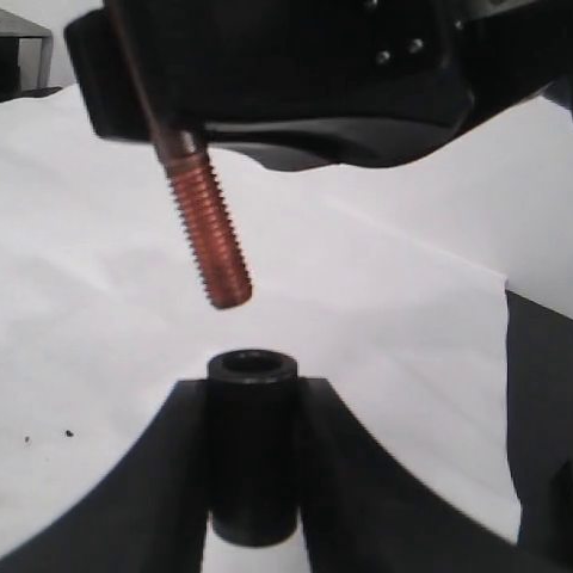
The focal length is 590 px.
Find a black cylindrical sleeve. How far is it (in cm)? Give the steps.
Position in the image: (252, 460)
Edges: (252, 349), (252, 547)
Size in pixels = 547 - 349 = 198 px
Physical size ≈ 3.6 cm
Distance = focal length · physical size / size in pixels = 590 · 3.6 / 198 = 10.7 cm
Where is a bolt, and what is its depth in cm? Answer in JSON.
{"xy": [209, 234], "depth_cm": 10.1}
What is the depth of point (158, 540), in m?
0.066
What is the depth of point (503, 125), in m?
0.610
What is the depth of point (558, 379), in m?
0.522
